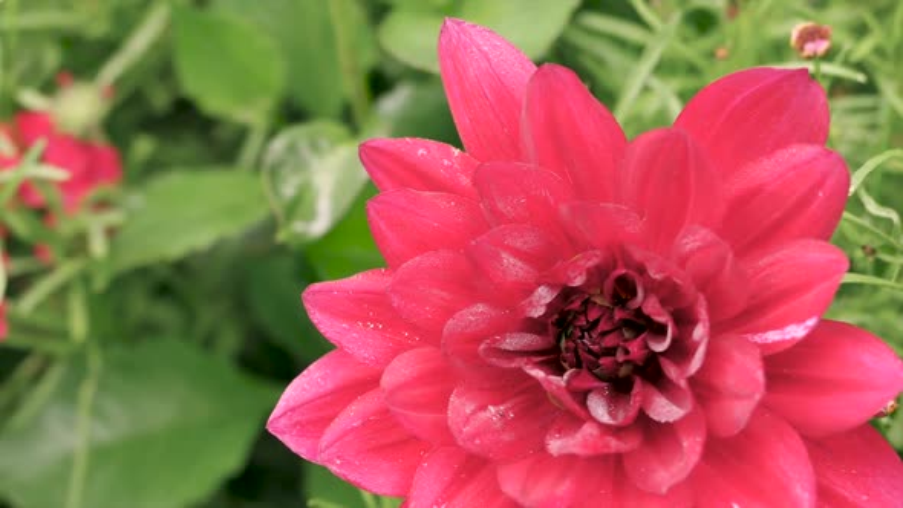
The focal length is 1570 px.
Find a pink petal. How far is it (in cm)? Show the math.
Pixel: (755, 115)
Edge pixels: (675, 126), (827, 100)
Span in the image = √((827 - 675)² + (126 - 100)²) = 154 px
Actual span ≈ 2.4 cm
Depth = focal length × actual span / span in the image = 1570 × 2.4 / 154 = 24.5 cm
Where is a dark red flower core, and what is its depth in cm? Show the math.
Pixel: (611, 337)
Edge pixels: (482, 345), (707, 335)
Span in the image = √((707 - 482)² + (345 - 335)²) = 225 px
Actual span ≈ 3.7 cm
Depth = focal length × actual span / span in the image = 1570 × 3.7 / 225 = 25.8 cm
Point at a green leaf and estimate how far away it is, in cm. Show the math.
Pixel: (185, 216)
Edge pixels: (110, 248), (259, 184)
Span in the image = √((259 - 110)² + (248 - 184)²) = 162 px
Actual span ≈ 4.1 cm
Depth = focal length × actual span / span in the image = 1570 × 4.1 / 162 = 39.7 cm
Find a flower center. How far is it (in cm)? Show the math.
Pixel: (612, 331)
Edge pixels: (556, 335), (669, 325)
Span in the image = √((669 - 556)² + (335 - 325)²) = 113 px
Actual span ≈ 1.9 cm
Depth = focal length × actual span / span in the image = 1570 × 1.9 / 113 = 26.4 cm
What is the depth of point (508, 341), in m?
0.260
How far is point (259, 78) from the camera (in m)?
0.417
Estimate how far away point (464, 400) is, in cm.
25.3
